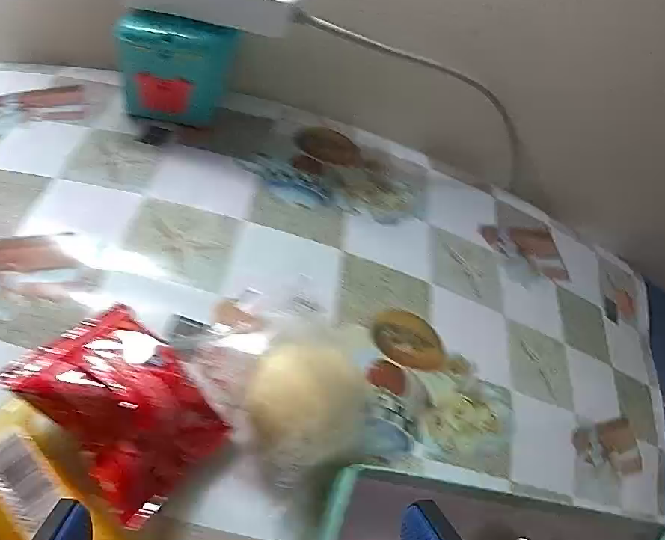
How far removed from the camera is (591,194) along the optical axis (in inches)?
16.68

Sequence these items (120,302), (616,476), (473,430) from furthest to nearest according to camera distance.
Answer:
(616,476), (473,430), (120,302)

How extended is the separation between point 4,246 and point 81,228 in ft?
0.164

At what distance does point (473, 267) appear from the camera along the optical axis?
1.146 feet

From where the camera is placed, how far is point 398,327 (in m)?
0.287

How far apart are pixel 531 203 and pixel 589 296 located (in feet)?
0.355

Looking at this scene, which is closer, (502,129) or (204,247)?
(204,247)

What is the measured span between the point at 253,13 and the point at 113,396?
246 mm

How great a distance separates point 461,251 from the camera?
1.164ft

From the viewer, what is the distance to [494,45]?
332 mm

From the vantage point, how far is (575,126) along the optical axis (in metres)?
0.373

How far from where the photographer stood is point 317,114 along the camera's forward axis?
1.304 ft

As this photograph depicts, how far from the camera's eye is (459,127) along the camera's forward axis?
0.395m

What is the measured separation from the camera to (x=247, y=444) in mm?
210

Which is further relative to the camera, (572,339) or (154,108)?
(572,339)

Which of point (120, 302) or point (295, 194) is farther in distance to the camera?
point (295, 194)

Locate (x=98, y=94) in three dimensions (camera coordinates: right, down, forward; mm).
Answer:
(-185, -160, 335)

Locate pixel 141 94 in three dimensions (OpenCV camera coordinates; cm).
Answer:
(-13.4, -14.0, 31.0)

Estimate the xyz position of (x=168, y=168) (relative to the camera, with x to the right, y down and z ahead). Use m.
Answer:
(-0.110, -0.075, 0.304)

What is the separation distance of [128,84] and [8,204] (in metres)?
0.126

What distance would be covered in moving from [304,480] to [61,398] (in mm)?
112

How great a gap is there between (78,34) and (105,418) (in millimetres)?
351

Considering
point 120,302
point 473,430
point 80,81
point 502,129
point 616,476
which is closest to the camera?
point 120,302
